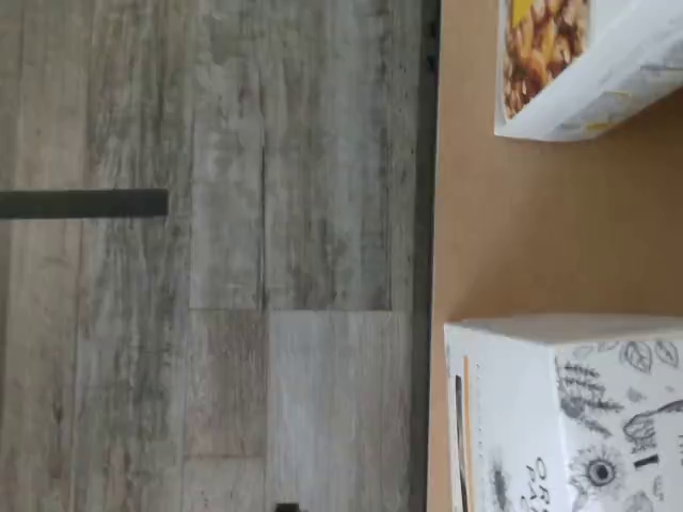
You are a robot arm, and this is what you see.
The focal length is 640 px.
Question: Say the depth of the spot at (581, 193). Measure in inches.
Answer: 14.4

Question: Say the depth of the spot at (587, 470). Measure in inches.
Answer: 6.9

Question: Say the depth of the spot at (401, 432). Measure in inches.
Answer: 16.9

Question: Say the depth of the spot at (250, 349). Measure in inches.
Answer: 16.9

Question: Say the depth of the spot at (13, 461). Measure in inches.
Answer: 16.5

